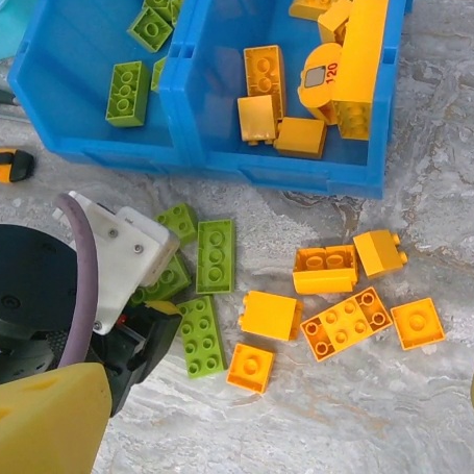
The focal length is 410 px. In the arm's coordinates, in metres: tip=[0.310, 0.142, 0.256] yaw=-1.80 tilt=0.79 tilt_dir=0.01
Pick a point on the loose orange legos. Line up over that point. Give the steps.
Loose orange legos: at (345, 323)
Spot straight below the gripper: (362, 363)
Gap right in the image ≈ -0.009 m
Gap up in the image ≈ 0.029 m
Image right, in the arm's axes = (cos(yaw), sin(yaw)) = (cos(-1.80), sin(-1.80)) = (-0.227, -0.974)
Image up, in the arm's axes = (-sin(yaw), cos(yaw)) = (0.974, -0.227)
Move = gap right × image right + gap up × image up = -0.009 × (-0.227, -0.974) + 0.029 × (0.974, -0.227) = (0.030, 0.002) m
Target = tip + move = (0.310, 0.142) + (0.030, 0.002) = (0.340, 0.144) m
Distance to move = √(0.030² + 0.002²) = 0.030 m
Lined up already (within 0.02 m)? 0.030 ≥ 0.02, so no
